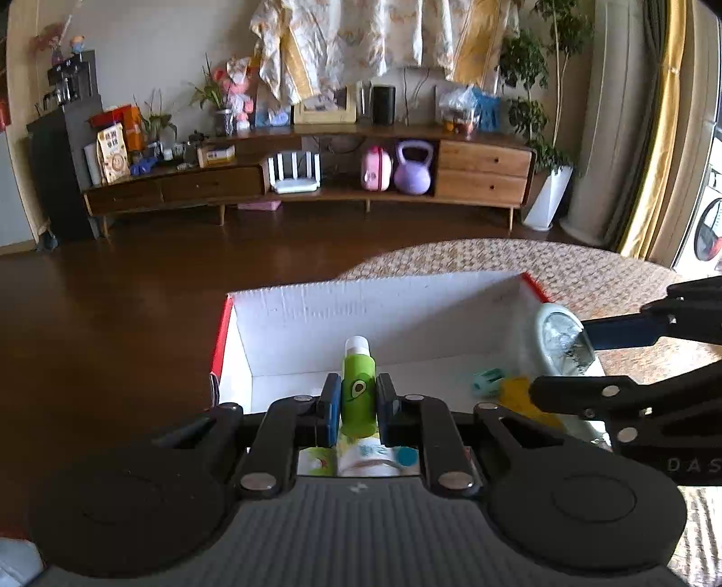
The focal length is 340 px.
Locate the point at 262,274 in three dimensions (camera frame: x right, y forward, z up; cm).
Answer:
(-40.5, 139.9, 11.1)

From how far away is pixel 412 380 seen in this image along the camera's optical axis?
330 mm

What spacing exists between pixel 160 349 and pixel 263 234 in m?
0.810

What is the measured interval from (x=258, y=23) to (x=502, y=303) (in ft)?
5.657

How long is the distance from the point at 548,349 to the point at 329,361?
0.225 meters

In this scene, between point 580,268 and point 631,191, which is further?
point 631,191

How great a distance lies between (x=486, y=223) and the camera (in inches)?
69.13

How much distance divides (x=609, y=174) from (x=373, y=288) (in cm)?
185.6

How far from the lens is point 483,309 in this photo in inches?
12.12

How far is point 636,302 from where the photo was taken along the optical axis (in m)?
0.441

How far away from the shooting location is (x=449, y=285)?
0.292m

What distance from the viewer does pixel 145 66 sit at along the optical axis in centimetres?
133.8

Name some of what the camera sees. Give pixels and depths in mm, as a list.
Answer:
- long low sideboard (316,181): 1661 mm
- dark wooden floor (113,294): 1286 mm
- white cap (357,346): 161 mm

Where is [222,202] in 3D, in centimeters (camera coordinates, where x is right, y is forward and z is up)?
(-69.8, 159.6, 50.7)

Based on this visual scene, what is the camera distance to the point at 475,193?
5.161 ft

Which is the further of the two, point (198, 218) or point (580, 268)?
point (198, 218)

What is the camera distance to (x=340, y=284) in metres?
0.282

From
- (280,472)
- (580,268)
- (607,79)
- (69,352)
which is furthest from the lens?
(607,79)
